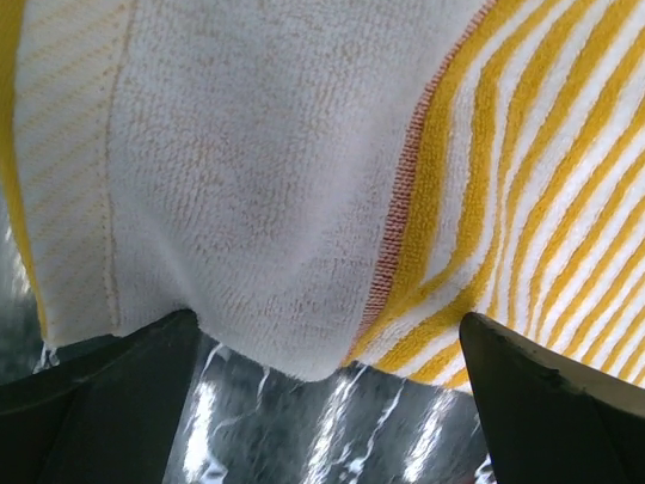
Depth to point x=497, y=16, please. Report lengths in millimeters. 126 millimeters
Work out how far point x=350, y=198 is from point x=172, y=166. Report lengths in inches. 1.9 inches
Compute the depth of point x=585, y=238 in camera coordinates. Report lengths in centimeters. 17.0 centimeters
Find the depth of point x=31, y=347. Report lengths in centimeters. 14.0 centimeters
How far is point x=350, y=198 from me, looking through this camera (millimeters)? 135 millimeters
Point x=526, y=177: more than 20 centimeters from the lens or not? no
